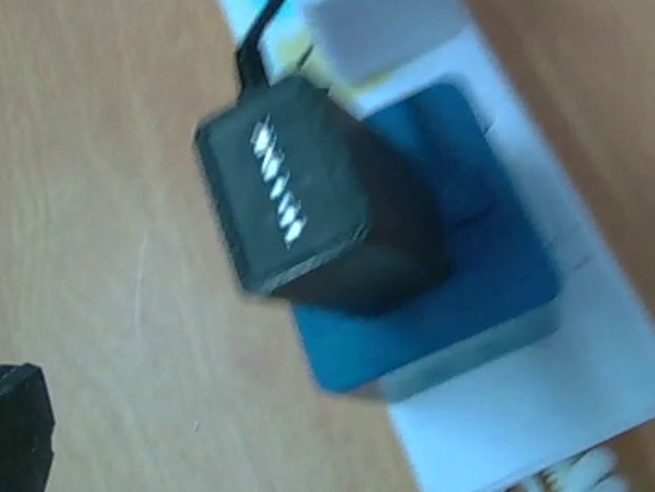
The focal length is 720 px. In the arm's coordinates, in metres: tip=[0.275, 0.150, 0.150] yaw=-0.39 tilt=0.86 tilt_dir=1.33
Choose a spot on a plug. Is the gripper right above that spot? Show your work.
Plug: at (331, 223)
Where the gripper would land: (447, 428)
Gap right in the picture ≈ -0.008 m
Gap up in the picture ≈ 0.028 m
Picture right, in the arm's axes = (cos(yaw), sin(yaw)) = (cos(-0.39), sin(-0.39)) = (0.925, -0.380)
Picture up, in the arm's axes = (-sin(yaw), cos(yaw)) = (0.380, 0.925)
Move = gap right * picture right + gap up * picture up = -0.008 * (0.925, -0.380) + 0.028 * (0.380, 0.925) = (0.003, 0.029) m
Goal = tip + move = (0.275, 0.150) + (0.003, 0.029) = (0.278, 0.179) m
Distance to move = sqrt(0.003^2 + 0.029^2) = 0.029 m
Lined up (within 0.02 m)? 0.029 >= 0.02, so no
